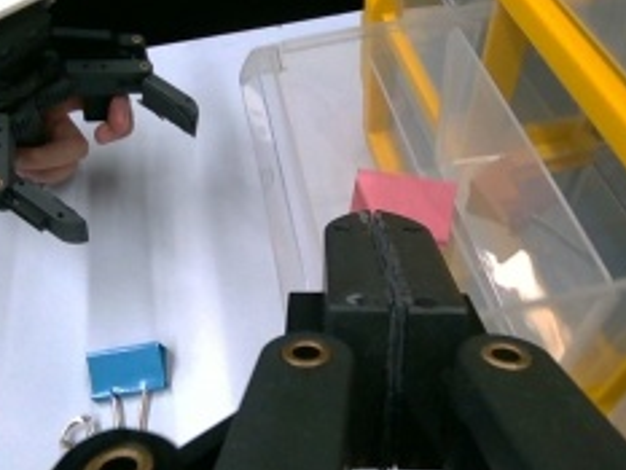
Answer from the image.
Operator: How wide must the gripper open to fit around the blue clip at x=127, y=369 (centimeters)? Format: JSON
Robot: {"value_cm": 2.8}
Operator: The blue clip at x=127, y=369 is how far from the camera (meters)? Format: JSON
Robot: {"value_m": 0.330}
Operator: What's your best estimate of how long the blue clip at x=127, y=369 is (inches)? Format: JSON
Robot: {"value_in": 1.6}
